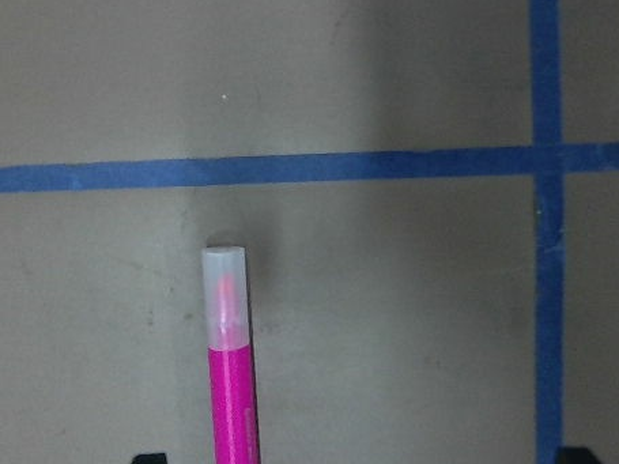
Checking: how far is point (359,295) from my camera right now? (Unit: centimetres) Number only.
23.3
How far off is point (572,380) from point (260,373)? (Unit: centimetres) Number only.
11.6
Range to point (378,45)? (Unit: centimetres) Number only.
22.0
Estimate how far from the lens point (260,373) is. (Unit: centimetres) Number only.
24.0
What's the z-distance of point (470,125) from the camera? (Unit: centimetres) Number only.
22.2
Tell me the distance from the camera to point (604,140). (Unit: centimetres) Number only.
22.0
Give me the depth of point (6,128). (Unit: centimetres) Number only.
23.0
